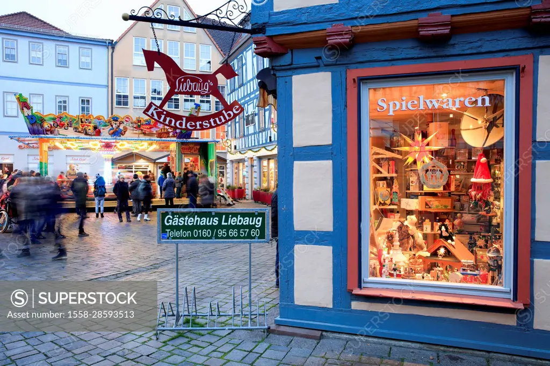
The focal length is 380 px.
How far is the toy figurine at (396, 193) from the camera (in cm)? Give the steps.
Opposite edges: (396, 179), (395, 204)
Actual size ≈ 31.8 cm
Apparent size = √((396 - 395)² + (204 - 179)²) = 25 px
Distance = focal length · actual size / apparent size = 380 · 31.8 / 25 = 483.4 cm
